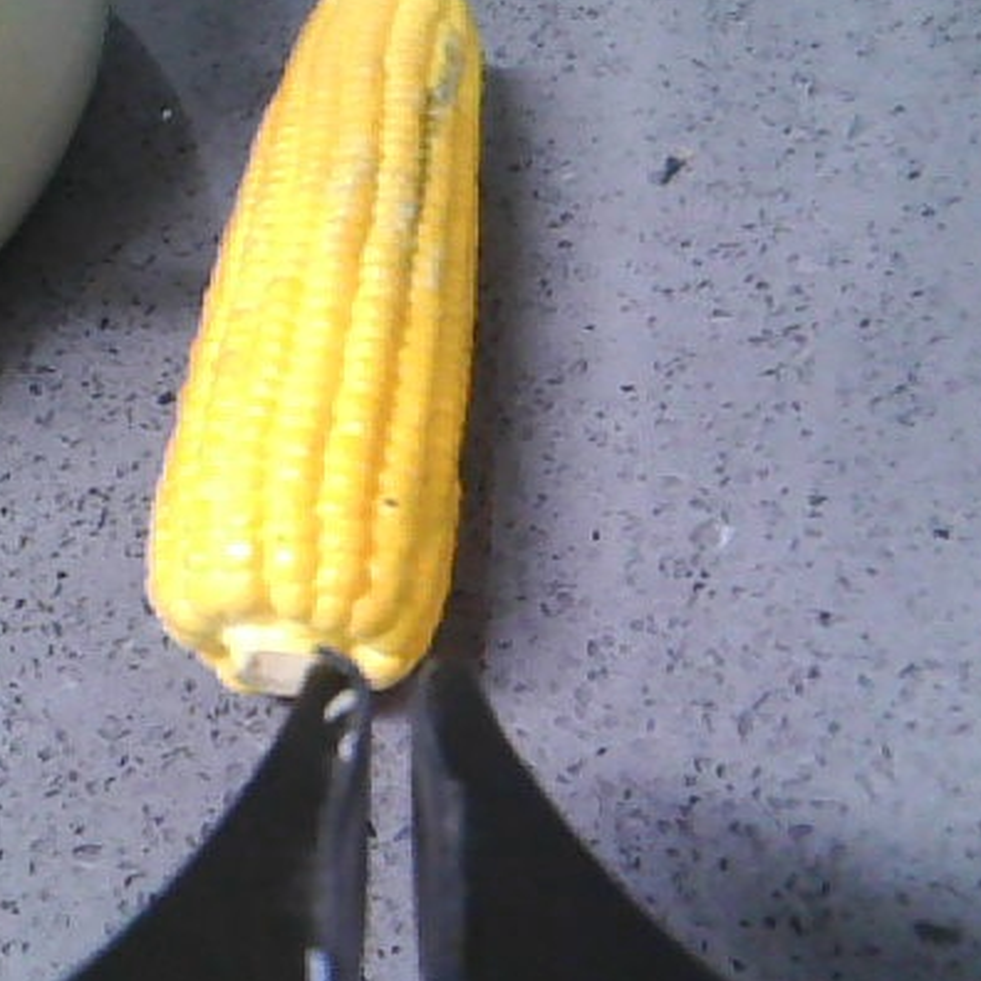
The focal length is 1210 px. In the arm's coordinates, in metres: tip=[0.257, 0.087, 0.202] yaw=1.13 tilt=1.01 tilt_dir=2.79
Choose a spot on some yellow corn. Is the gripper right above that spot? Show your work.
Yellow corn: at (305, 504)
Going straight down, the gripper lands at: (483, 958)
Offset right in the picture: about -0.018 m
Offset up in the picture: about 0.051 m
Picture right, in the arm's axes = (cos(yaw), sin(yaw)) = (cos(1.13), sin(1.13)) = (0.427, 0.904)
Picture up, in the arm's axes = (-sin(yaw), cos(yaw)) = (-0.904, 0.427)
Move = offset right * picture right + offset up * picture up = -0.018 * (0.427, 0.904) + 0.051 * (-0.904, 0.427) = (-0.054, 0.006) m
New position = tip + move = (0.257, 0.087) + (-0.054, 0.006) = (0.203, 0.093) m
Distance to move = sqrt((-0.054)^2 + 0.006^2) = 0.054 m
Lined up (within 0.02 m)? 0.054 >= 0.02, so no
